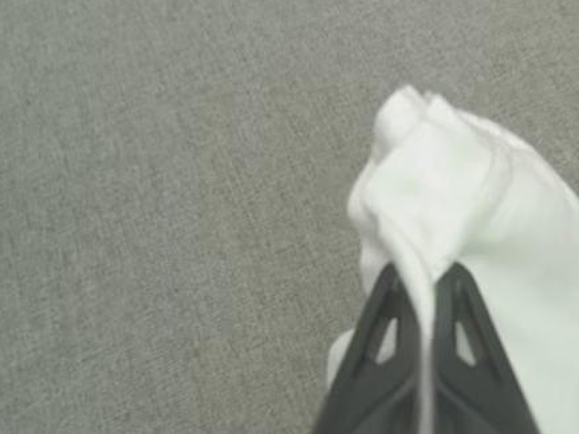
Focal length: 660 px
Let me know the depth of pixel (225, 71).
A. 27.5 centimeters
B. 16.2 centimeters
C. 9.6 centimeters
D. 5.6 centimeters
A.
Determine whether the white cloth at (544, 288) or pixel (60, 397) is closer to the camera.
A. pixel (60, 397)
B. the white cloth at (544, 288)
B.
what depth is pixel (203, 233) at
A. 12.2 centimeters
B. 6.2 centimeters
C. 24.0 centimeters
C.
